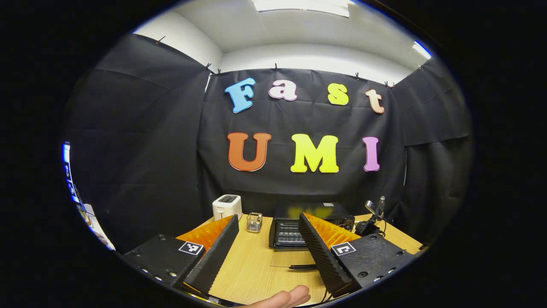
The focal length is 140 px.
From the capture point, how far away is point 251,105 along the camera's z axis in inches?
37.15

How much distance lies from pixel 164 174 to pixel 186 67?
87.4cm

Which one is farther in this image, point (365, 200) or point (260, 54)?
point (260, 54)

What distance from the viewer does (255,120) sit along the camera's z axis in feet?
3.06

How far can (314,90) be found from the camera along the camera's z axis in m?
0.93

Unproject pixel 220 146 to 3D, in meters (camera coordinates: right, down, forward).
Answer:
(-0.350, -0.076, 0.887)

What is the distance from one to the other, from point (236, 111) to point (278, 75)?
0.51 metres

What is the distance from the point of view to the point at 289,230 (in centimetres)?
53.9

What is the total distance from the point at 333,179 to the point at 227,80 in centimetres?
121.5

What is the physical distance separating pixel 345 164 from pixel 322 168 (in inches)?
6.87

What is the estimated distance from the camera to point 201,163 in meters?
0.88

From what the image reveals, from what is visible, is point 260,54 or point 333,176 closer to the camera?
point 333,176

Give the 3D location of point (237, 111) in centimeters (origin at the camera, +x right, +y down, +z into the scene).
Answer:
(-25.4, -37.8, 94.4)

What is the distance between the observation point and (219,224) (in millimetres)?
111

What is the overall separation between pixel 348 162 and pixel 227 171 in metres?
0.82

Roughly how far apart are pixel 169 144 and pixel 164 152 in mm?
67

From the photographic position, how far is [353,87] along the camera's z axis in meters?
0.91

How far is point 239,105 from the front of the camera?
37.19 inches

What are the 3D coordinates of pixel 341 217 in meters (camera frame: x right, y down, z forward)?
(0.257, 0.254, 0.414)

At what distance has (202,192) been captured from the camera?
0.87m
